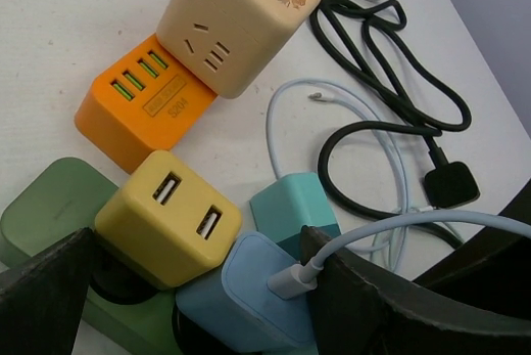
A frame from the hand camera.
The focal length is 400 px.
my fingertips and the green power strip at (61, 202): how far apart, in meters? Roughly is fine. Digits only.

0.06

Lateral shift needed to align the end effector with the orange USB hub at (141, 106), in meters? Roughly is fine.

left: 0.03

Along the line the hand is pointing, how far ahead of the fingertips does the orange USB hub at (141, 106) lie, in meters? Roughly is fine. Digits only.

0.07

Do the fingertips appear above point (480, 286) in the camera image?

yes

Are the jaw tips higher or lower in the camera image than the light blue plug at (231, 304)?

higher

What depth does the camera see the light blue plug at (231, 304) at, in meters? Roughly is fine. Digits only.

0.13

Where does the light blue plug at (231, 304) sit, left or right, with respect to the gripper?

right

